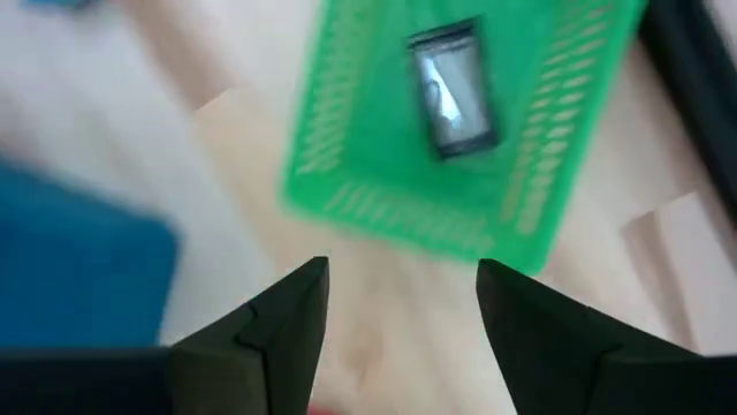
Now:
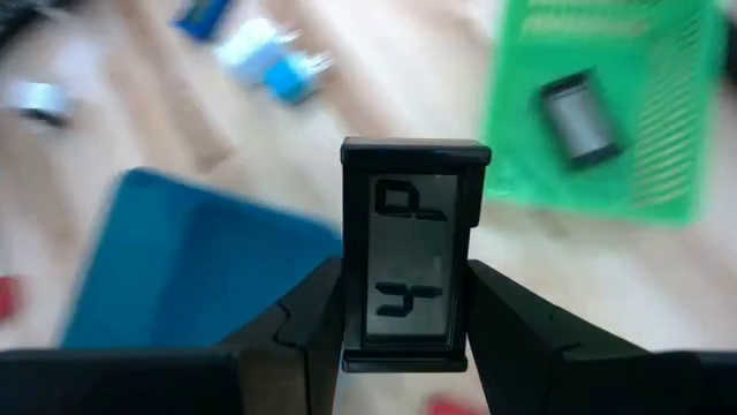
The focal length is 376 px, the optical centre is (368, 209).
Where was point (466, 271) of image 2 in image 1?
on the gripper
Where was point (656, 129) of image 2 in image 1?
[541, 122]
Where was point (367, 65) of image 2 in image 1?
out of view
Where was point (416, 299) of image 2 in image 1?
moved
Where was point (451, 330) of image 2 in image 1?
moved
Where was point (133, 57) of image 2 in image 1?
out of view
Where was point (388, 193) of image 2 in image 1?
moved
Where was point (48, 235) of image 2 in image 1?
out of view
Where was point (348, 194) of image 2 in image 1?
moved
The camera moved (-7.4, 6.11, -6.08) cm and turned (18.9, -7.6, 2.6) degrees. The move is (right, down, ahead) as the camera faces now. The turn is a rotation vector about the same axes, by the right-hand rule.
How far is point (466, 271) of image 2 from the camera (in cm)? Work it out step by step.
In image 1: it moves with the camera, so can't triangulate
Estimated depth ≈ 9.7 cm
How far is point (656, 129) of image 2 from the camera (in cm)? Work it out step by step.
In image 1: (541, 122)
Lens distortion: small
Corrected for the turn = (541, 122) rotated by (-18.9, 7.6, -2.6) degrees = (599, 237)
Parallax in y = 237 - 129 = 108 px
Pixels from centre = 237 - 209 = 28 px
Depth = (focal length * move down - pixels from centre * move ahead) / parallax = (376 * 6.11 - 28 * (-6.08)) / 108 = (2297.36 - (-170.24)) / 108 = 2467.6 / 108 = 22.8 cm
